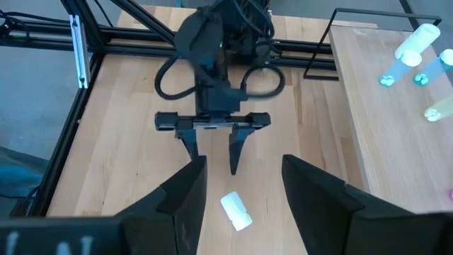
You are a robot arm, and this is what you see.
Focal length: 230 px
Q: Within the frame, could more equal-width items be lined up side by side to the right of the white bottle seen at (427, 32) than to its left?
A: No
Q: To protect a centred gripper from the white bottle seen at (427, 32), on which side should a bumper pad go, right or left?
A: Right
